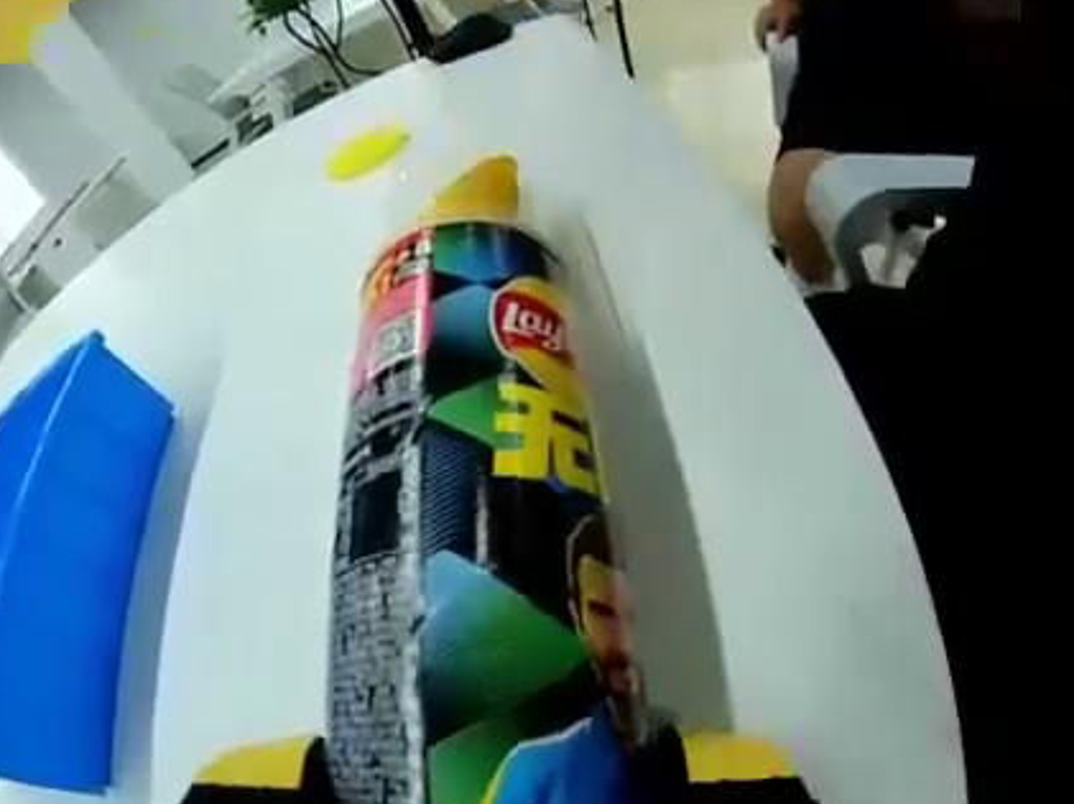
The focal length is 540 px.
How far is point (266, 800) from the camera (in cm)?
7.2
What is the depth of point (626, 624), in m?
0.103
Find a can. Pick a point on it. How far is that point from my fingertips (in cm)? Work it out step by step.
Where the fingertips would meet: at (487, 687), depth ≈ 12.4 cm
Can: at (491, 741), depth ≈ 7.6 cm
Ahead = object depth - fingertip depth = 7.6 - 12.4 = -4.8 cm
Right of the fingertips ≈ 0.1 cm
Down from the fingertips ≈ -1.0 cm
Total distance = √(ahead² + right² + down²) = √((-4.8)² + 0.1² + (-1.0)²) = 4.9 cm
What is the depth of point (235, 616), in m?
0.190
